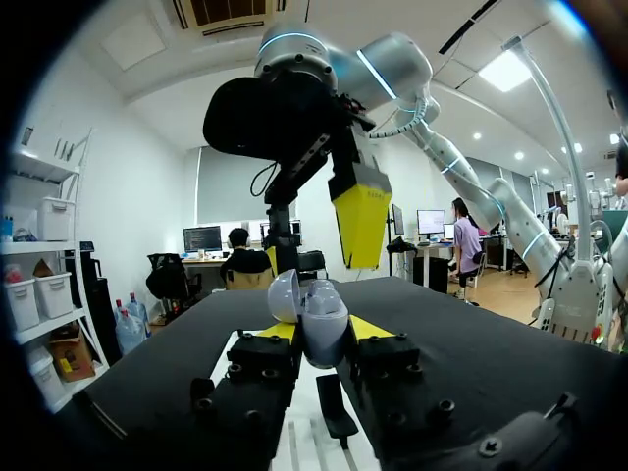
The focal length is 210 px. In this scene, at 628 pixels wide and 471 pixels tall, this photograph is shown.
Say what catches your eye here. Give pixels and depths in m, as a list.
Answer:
- case [314, 316]: 0.093 m

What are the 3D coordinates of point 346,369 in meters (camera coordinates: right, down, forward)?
(0.030, 0.167, 0.226)

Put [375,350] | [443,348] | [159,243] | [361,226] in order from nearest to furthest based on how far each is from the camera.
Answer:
[375,350] < [361,226] < [443,348] < [159,243]

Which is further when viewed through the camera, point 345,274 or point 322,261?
point 345,274

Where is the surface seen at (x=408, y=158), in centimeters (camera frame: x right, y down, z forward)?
(136.9, -130.4, 295.2)

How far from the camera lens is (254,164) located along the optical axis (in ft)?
9.060

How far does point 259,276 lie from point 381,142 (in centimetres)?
265.2

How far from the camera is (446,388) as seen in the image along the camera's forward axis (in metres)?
0.152

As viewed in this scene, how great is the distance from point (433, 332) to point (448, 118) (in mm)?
2945

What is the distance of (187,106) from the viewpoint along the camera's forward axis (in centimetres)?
154.6

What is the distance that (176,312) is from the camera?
1715 millimetres

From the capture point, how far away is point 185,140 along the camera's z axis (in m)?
2.262

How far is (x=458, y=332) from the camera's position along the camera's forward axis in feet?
0.872

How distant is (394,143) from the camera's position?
292.3 centimetres

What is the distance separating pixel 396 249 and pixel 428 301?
184.3cm

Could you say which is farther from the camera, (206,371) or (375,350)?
(206,371)

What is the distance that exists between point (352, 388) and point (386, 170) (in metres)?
3.120

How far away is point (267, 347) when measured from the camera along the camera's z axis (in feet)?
0.228
